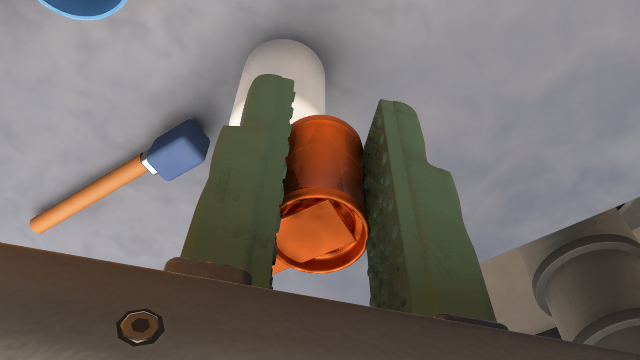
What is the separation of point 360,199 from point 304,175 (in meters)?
0.014

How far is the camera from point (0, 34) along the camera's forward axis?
363 mm

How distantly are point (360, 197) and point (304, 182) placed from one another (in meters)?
0.014

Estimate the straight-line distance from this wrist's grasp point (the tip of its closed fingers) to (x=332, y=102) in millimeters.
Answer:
241

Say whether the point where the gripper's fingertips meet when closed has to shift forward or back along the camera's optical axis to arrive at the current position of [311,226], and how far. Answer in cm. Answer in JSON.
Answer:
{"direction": "back", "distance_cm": 2.3}

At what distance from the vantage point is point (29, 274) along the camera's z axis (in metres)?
0.061

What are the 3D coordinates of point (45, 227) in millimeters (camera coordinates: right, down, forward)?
(-212, 37, 439)

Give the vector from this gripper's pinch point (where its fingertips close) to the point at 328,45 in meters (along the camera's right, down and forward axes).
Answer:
(0.003, -0.071, 0.214)

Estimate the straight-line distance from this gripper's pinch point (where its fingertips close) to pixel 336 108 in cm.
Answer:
24.3

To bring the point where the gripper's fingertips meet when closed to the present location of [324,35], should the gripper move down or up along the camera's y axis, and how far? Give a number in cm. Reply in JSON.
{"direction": "up", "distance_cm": 7.6}

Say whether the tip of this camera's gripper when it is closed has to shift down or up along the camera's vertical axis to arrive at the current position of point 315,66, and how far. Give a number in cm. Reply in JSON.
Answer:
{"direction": "up", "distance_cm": 5.4}

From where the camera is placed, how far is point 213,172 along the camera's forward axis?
0.344ft

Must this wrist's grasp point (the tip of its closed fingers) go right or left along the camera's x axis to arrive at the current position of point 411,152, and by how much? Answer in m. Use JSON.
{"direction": "right", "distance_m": 0.018}

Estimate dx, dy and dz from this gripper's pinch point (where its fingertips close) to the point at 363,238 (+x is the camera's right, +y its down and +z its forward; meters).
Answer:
(0.008, 0.029, -0.022)

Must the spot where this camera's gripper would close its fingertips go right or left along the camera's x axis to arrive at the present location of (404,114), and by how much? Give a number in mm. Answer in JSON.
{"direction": "right", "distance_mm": 19}

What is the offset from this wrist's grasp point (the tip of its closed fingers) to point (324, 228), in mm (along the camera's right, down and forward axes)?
(-1, 27, -23)

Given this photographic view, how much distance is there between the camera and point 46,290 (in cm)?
6.0

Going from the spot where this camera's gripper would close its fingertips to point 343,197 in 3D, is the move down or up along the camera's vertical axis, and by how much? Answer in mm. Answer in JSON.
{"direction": "down", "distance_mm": 20}

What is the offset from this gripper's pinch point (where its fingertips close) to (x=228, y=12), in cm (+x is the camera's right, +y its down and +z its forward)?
(-5.9, -8.9, 20.2)

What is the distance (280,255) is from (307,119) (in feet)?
0.125
